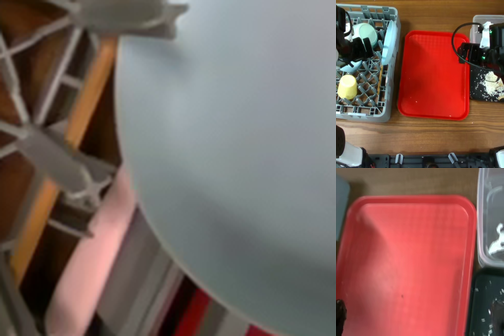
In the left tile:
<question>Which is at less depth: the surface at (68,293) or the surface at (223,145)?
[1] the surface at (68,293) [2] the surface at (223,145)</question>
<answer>2</answer>
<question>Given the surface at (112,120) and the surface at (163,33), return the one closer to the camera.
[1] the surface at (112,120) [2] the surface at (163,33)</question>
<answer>2</answer>
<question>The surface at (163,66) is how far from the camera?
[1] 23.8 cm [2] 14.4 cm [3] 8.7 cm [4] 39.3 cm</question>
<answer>1</answer>
